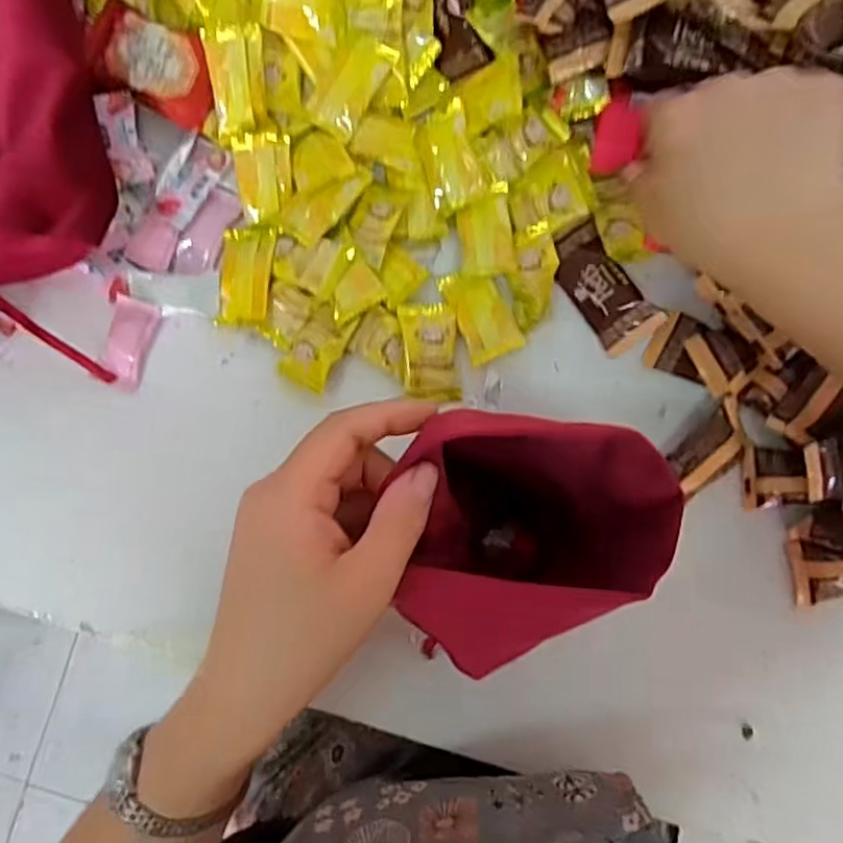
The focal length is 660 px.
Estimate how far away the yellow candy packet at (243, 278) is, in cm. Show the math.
Endpoints: (253, 226), (240, 328)
Actual span ≈ 5.9 cm
Apparent span = √((253 - 240)² + (328 - 226)²) = 103 px
Distance from the camera = focal length × actual span / apparent span = 660 × 5.9 / 103 = 37.8 cm
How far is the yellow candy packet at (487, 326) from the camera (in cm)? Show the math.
Endpoints: (457, 273), (495, 362)
Actual span ≈ 5.6 cm
Apparent span = √((495 - 457)² + (362 - 273)²) = 97 px
Distance from the camera = focal length × actual span / apparent span = 660 × 5.6 / 97 = 38.1 cm
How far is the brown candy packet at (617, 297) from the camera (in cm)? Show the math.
Endpoints: (564, 237), (647, 338)
Actual span ≈ 7.5 cm
Apparent span = √((647 - 564)² + (338 - 237)²) = 131 px
Distance from the camera = focal length × actual span / apparent span = 660 × 7.5 / 131 = 37.8 cm
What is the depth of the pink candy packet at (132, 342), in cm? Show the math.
Endpoints: (146, 302), (118, 387)
Actual span ≈ 5.2 cm
Apparent span = √((146 - 118)² + (387 - 302)²) = 89 px
Distance from the camera = focal length × actual span / apparent span = 660 × 5.2 / 89 = 38.6 cm
